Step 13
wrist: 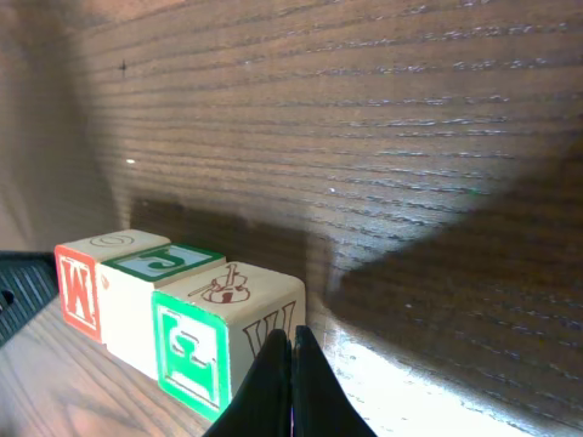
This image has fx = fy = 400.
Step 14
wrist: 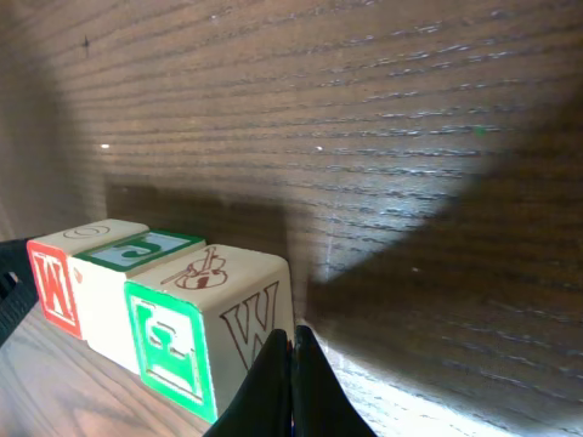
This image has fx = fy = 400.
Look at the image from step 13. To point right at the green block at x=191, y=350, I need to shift 0.022 metres left and 0.001 metres up.
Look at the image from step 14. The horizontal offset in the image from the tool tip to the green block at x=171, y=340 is 0.024 metres left.
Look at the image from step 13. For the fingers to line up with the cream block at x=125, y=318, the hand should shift 0.045 metres left.
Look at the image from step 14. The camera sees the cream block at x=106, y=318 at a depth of 0.102 metres.
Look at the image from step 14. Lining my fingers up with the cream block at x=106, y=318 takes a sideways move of 0.046 metres left.
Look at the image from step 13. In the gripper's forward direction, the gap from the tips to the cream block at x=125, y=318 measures 0.019 metres.
